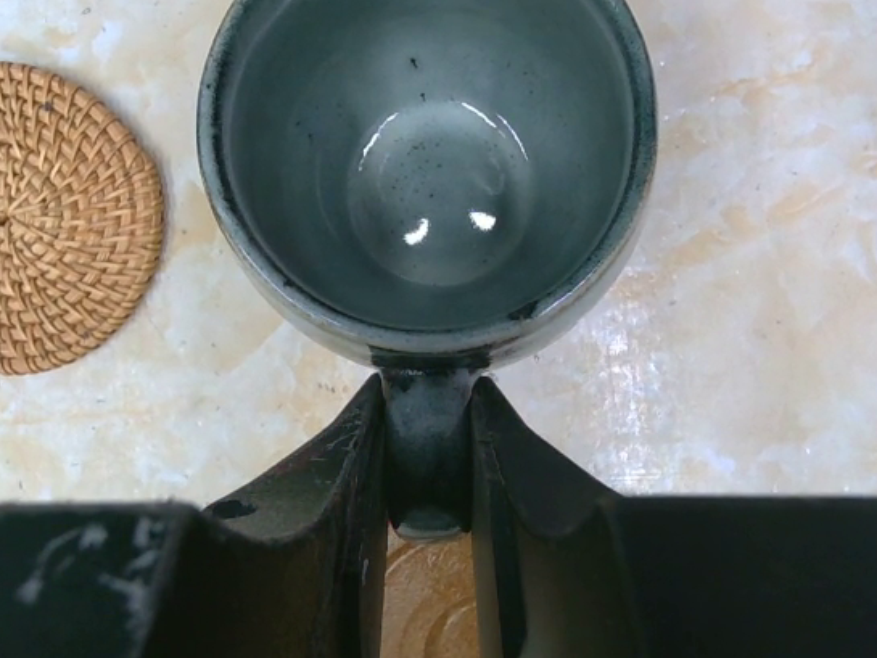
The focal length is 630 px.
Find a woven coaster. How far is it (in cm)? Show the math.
Pixel: (41, 219)
Endpoints: (50, 71), (50, 369)
Span in pixels = 369 - 71 = 298 px
Physical span ~ 9.4 cm
Depth = focal length * physical span / span in pixels = 630 * 9.4 / 298 = 19.9 cm
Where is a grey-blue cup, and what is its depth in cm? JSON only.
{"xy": [427, 143], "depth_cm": 14.1}
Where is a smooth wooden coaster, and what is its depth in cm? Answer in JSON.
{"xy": [427, 637], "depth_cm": 19.4}
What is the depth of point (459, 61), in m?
0.136
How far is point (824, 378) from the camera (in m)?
0.198
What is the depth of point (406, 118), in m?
0.141
